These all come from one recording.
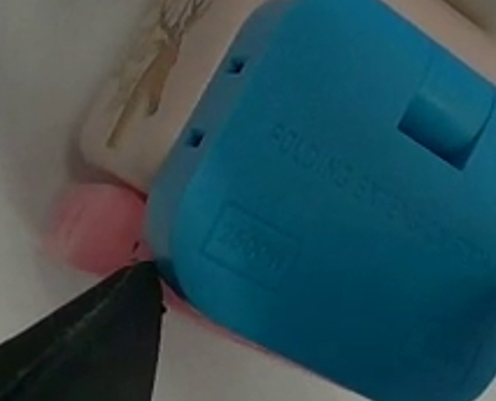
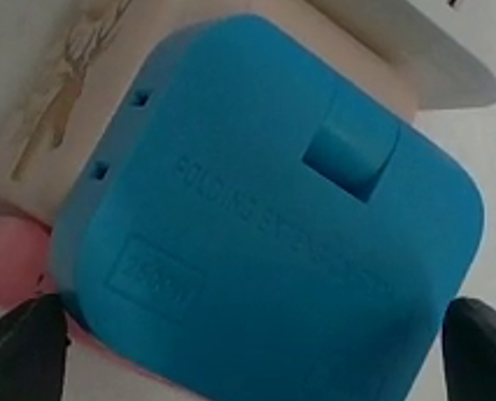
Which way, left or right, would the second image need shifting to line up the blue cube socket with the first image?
right
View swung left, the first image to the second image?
no
